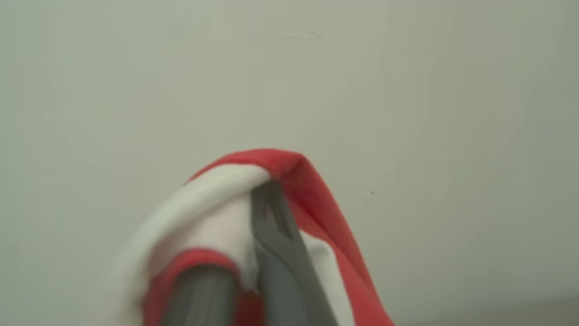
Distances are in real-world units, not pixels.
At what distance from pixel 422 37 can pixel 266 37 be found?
29.8cm

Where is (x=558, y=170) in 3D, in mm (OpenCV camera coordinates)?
(575, 16, 849)

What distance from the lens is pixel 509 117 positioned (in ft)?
2.64

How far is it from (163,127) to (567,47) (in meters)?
0.83

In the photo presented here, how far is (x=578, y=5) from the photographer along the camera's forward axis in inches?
32.45

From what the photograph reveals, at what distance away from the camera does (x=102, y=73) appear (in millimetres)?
605

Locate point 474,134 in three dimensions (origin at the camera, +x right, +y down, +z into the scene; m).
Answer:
(0.366, -0.057, 0.787)

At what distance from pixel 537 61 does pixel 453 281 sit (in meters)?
0.48

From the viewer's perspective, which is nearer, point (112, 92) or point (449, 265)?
point (112, 92)

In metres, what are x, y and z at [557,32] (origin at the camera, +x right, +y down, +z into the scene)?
(0.550, -0.269, 0.816)

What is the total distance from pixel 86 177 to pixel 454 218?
0.70m

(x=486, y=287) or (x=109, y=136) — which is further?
(x=486, y=287)

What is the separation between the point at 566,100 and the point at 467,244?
0.37m

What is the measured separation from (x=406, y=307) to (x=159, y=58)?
26.14 inches

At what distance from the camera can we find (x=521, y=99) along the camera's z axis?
2.653 feet

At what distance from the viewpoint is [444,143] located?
0.77 meters

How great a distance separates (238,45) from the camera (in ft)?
2.16

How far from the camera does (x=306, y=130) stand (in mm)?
703

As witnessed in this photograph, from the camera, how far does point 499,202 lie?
816 millimetres

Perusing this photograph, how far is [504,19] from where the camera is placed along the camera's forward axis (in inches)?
30.77

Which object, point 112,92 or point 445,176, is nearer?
point 112,92
